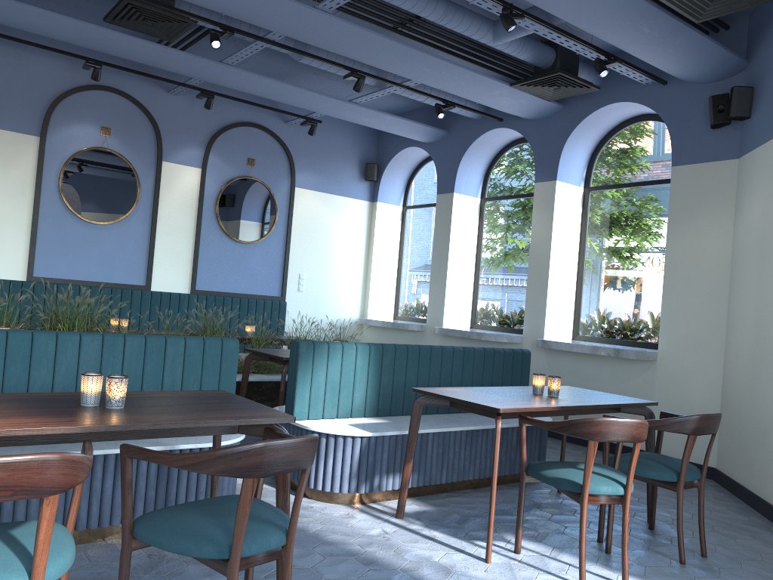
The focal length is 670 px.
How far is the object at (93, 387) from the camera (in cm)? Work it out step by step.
Opposite edges: (92, 372), (91, 406)
Real size ≈ 12.9 cm
Size in pixels = √((92 − 91)² + (406 − 372)²) = 34 px
Distance = focal length × real size / size in pixels = 670 × 12.9 / 34 = 254.2 cm
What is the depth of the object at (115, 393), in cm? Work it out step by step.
Opposite edges: (117, 374), (115, 408)
Real size ≈ 12.8 cm
Size in pixels = √((117 − 115)² + (408 − 374)²) = 34 px
Distance = focal length × real size / size in pixels = 670 × 12.8 / 34 = 252.2 cm
